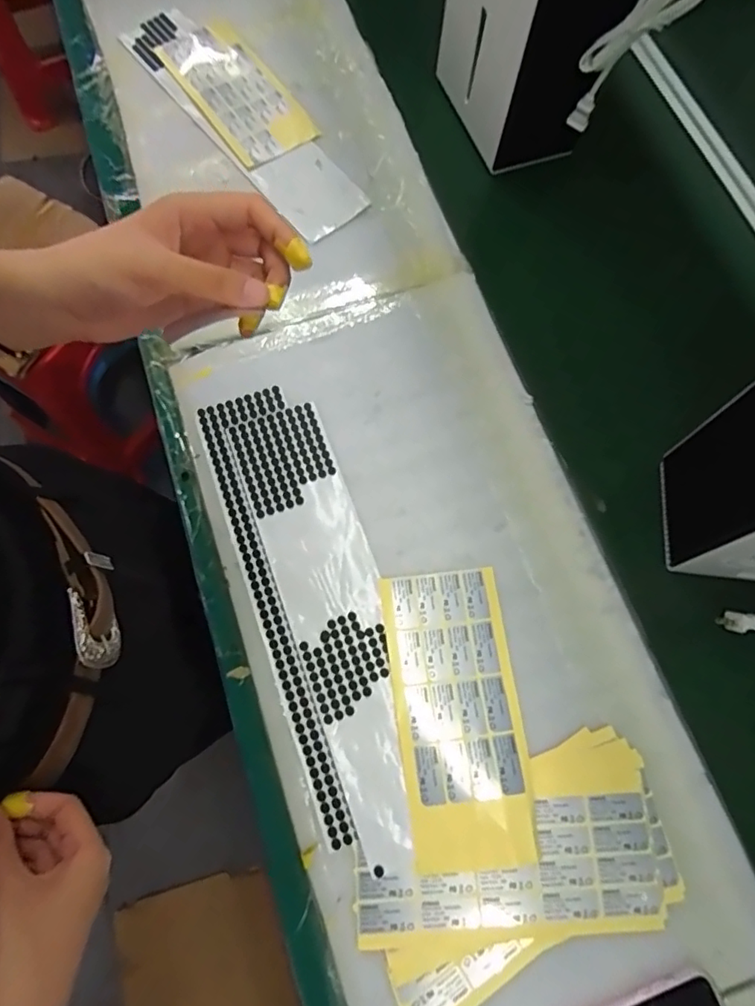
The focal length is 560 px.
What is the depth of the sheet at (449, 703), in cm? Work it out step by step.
Endpoints: (437, 573), (479, 872)
True size ≈ 30.4 cm
Size in the image = √((479 - 437)² + (872 - 573)²) = 302 px
Depth = focal length · true size / size in the image = 560 · 30.4 / 302 = 56.4 cm
